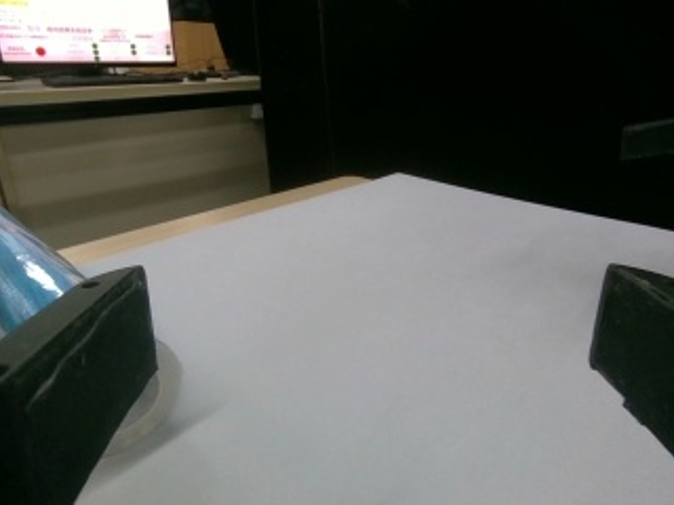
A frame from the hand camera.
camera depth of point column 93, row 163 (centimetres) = 143.7
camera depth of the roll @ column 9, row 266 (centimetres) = 28.0
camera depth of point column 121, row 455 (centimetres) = 21.6
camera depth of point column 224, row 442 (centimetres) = 22.6
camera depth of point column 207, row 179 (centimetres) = 176.9
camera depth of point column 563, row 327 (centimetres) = 33.3
